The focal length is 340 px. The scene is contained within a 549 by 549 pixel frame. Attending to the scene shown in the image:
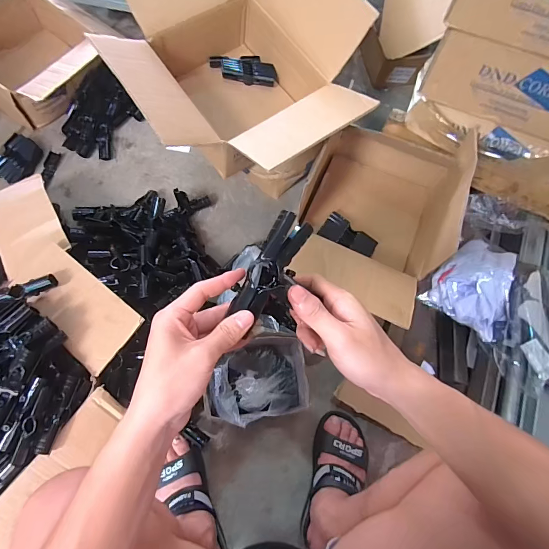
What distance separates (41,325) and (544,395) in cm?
94.0

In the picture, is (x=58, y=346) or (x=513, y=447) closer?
(x=513, y=447)

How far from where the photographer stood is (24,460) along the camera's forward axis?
1.735 ft

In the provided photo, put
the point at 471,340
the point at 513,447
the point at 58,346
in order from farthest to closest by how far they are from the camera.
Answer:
1. the point at 471,340
2. the point at 58,346
3. the point at 513,447

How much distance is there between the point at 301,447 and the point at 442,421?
50.3 centimetres

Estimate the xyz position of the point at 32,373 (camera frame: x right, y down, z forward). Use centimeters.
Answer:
(-40.4, 16.4, 52.6)

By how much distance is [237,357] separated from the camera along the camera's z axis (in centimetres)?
71.6

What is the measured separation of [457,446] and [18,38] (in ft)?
4.783

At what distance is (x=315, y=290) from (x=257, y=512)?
0.572 metres

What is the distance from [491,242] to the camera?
0.913 meters

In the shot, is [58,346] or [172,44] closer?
[58,346]

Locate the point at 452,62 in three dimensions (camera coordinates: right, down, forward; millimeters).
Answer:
(309, -379, 654)

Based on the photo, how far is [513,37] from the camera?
578mm

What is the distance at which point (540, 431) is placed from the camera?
73.2 centimetres

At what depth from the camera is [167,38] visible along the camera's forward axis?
2.402 ft

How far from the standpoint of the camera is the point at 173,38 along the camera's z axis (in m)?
0.742

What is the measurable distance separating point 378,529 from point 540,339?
51.9cm

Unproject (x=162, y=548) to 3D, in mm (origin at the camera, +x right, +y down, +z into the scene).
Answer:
(-124, 295, 359)

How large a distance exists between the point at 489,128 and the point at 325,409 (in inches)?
25.79

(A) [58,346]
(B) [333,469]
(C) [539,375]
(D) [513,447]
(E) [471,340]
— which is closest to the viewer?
(D) [513,447]

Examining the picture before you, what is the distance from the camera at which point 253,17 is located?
2.626ft

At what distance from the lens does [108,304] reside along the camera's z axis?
2.057ft

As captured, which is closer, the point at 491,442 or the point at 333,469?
the point at 491,442
